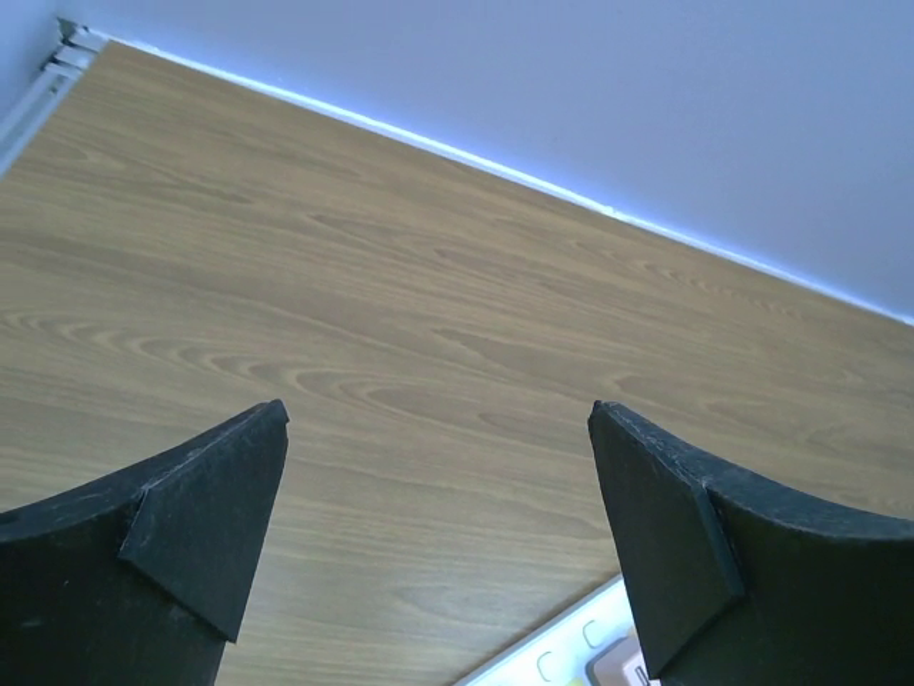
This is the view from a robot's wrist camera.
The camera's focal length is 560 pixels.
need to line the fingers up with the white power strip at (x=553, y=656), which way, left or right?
right
